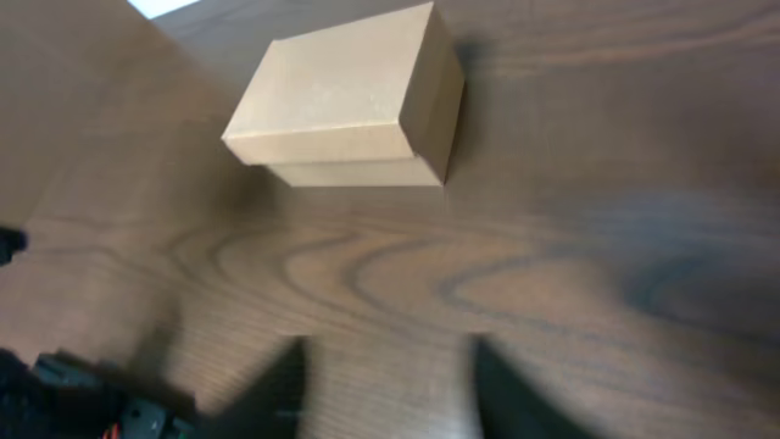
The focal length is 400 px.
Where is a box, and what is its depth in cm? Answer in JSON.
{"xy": [345, 117], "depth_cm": 31.6}
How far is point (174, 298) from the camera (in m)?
0.485
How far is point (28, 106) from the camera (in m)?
0.790
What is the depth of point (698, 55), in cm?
31.8
